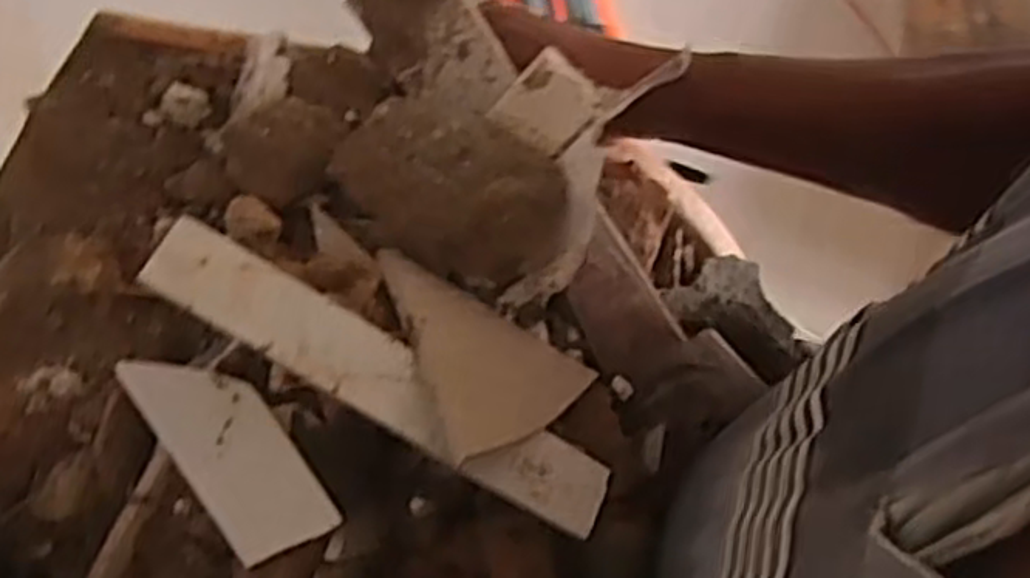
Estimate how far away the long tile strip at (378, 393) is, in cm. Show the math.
Edges: (158, 244), (599, 507)
Actual size ≈ 21.8 cm
Size in pixels = √((599 − 158)² + (507 − 244)²) = 513 px
Focal length ≈ 1020 px
Depth = focal length × actual size ÷ size in pixels = 1020 × 21.8 ÷ 513 = 43.3 cm
